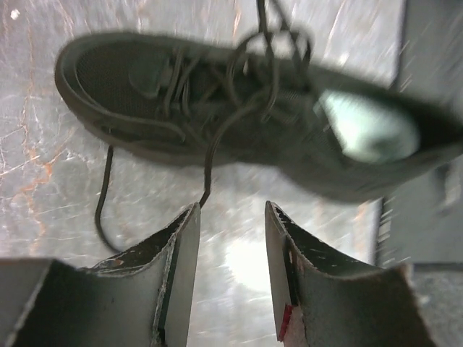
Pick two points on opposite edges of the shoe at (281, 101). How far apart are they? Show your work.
True span ≈ 22.8 cm
Opposite edges: (69, 107), (411, 98)
Span in pixels = √((411 − 69)² + (107 − 98)²) = 342 px
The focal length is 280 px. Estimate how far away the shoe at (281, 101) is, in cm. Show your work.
Distance from the camera = focal length × true span / span in pixels = 280 × 22.8 / 342 = 18.7 cm
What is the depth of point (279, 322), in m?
0.099
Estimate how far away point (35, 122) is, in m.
0.234
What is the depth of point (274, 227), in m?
0.116
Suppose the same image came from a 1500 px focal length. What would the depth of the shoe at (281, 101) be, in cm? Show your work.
Distance from the camera = focal length × true span / span in pixels = 1500 × 22.8 / 342 = 100.0 cm
